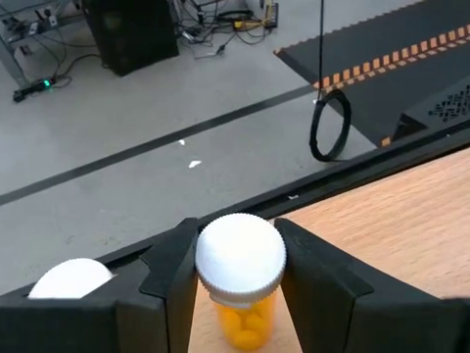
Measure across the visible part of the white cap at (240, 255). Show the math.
True size ≈ 2.5 cm
Endpoints: (240, 214), (240, 306)
Size in the image = 306 - 214 = 92 px
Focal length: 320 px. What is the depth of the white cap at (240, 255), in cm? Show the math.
Distance from the camera = focal length × true size / size in the image = 320 × 2.5 / 92 = 8.7 cm
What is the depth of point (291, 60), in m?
1.853
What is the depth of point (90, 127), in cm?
174.6
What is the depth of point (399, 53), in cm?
172.2
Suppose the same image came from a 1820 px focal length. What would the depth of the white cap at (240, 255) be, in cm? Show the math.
Distance from the camera = focal length × true size / size in the image = 1820 × 2.5 / 92 = 49.5 cm
